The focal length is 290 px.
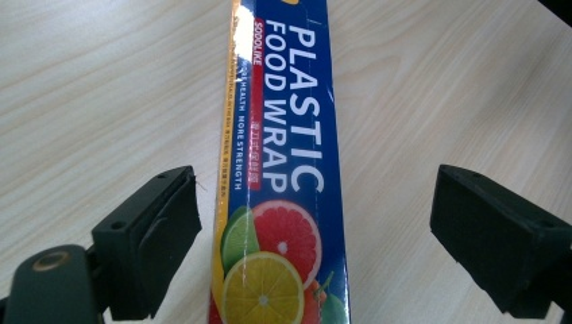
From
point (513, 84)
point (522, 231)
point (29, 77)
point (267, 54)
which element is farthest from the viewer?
point (513, 84)

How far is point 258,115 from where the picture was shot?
122mm

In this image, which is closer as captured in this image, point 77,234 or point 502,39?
point 77,234

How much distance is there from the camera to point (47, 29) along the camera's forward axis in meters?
0.174

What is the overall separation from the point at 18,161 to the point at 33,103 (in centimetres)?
3.4

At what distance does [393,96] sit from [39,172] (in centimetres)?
21.8

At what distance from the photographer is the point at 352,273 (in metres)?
0.162

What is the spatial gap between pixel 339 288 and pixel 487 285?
0.162ft

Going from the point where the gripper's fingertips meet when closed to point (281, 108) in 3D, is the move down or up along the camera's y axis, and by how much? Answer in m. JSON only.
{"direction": "up", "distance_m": 0.031}

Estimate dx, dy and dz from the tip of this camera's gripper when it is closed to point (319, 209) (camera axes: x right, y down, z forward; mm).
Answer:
(3, 11, 2)

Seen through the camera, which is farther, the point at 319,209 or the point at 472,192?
the point at 319,209

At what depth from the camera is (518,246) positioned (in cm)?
6.4

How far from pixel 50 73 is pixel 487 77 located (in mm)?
308

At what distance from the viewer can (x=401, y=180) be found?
7.42 inches

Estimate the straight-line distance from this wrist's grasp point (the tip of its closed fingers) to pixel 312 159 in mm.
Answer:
12

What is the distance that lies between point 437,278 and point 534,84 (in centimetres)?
19.5

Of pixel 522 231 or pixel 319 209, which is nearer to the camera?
pixel 522 231

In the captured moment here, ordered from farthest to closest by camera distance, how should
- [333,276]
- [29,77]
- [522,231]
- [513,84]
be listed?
[513,84]
[29,77]
[333,276]
[522,231]

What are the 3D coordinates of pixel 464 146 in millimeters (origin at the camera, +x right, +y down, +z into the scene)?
(128, -11, 208)

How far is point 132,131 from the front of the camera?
0.164 m

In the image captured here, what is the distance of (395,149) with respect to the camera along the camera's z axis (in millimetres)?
196

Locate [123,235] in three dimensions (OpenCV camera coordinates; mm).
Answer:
(-34, 15, 61)

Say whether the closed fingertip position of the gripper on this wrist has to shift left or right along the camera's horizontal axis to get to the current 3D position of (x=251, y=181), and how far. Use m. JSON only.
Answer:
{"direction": "left", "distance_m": 0.023}

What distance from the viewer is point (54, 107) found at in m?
0.160

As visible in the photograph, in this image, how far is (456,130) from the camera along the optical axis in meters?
0.212

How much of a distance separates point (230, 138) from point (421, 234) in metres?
0.133

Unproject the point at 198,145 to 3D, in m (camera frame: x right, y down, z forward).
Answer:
(-0.050, -0.010, 0.169)
